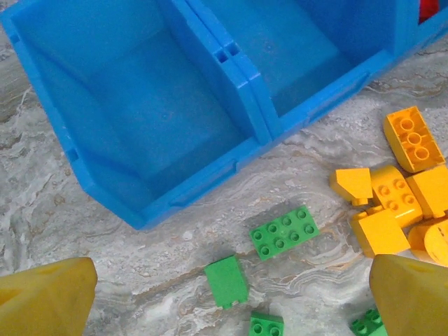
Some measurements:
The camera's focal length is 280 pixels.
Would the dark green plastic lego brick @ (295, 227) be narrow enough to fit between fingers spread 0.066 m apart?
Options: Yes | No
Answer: Yes
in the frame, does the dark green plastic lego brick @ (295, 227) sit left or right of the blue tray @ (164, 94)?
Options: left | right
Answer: right
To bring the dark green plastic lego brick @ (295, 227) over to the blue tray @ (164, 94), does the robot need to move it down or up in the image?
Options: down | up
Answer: up
